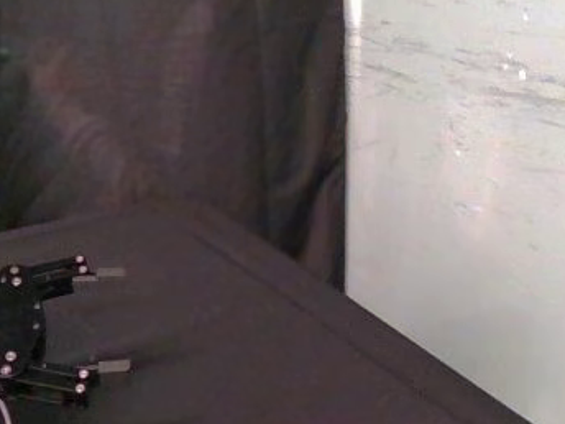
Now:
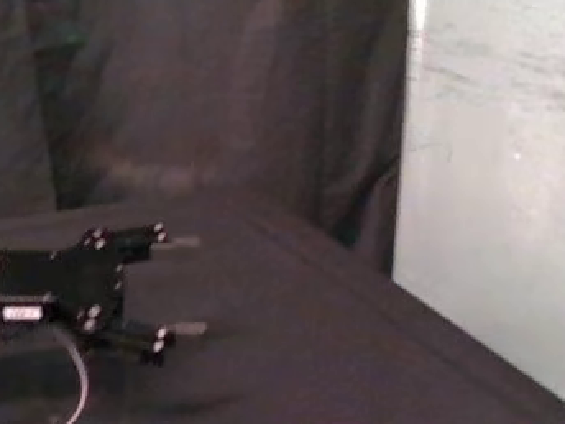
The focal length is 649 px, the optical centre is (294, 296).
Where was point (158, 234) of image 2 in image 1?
[80, 266]
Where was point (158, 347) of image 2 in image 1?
[81, 389]
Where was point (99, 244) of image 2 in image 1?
[16, 281]
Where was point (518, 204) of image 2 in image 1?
[462, 201]
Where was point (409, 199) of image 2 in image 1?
[357, 198]
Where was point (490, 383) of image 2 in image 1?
[433, 393]
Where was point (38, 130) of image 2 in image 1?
out of view
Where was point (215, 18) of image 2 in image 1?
[144, 27]
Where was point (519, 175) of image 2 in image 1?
[462, 171]
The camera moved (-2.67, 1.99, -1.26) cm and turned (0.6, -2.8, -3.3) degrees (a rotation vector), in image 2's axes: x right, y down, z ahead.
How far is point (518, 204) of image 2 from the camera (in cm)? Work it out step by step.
Same point in image 1: (462, 201)
Lens distortion: small
With the camera's turn undone = (462, 201) rotated by (-0.6, 2.8, 3.3) degrees = (501, 217)
Parallax in x = 501 - 518 = -17 px
Pixels from centre = 501 - 294 = 207 px
Depth = (focal length · move right - pixels from centre · move ahead) / parallax = (649 · (-2.67) - 207 · (-1.26)) / (-17) = (-1732.83 - (-260.82)) / (-17) = -1472.01 / (-17) = 86.6 cm
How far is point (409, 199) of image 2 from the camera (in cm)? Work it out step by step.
Same point in image 1: (357, 198)
Lens distortion: small
With the camera's turn undone = (357, 198) rotated by (-0.6, 2.8, 3.3) degrees = (394, 209)
Parallax in x = 394 - 409 = -15 px
Pixels from centre = 394 - 294 = 100 px
Depth = (focal length · move right - pixels from centre · move ahead) / parallax = (649 · (-2.67) - 100 · (-1.26)) / (-15) = (-1732.83 - (-126)) / (-15) = -1606.83 / (-15) = 107.1 cm
